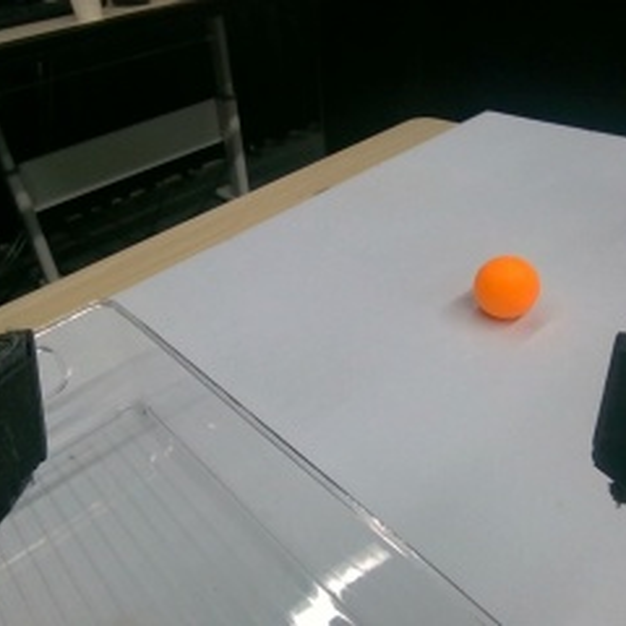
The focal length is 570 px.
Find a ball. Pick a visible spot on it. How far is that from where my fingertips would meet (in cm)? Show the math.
Where the fingertips would meet: at (316, 350), depth ≈ 11.4 cm
Ball: at (504, 290), depth ≈ 35.4 cm
Forward = object depth − fingertip depth = 35.4 − 11.4 = 24.0 cm
Right of the fingertips ≈ 13.8 cm
Down from the fingertips ≈ -2.2 cm
Straight-line distance = √(forward² + right² + down²) = √(24.0² + 13.8² + (-2.2)²) = 27.8 cm
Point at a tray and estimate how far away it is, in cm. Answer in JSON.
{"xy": [147, 509], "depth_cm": 28.8}
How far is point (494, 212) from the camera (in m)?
0.495
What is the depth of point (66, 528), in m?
0.285
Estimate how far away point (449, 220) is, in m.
0.493
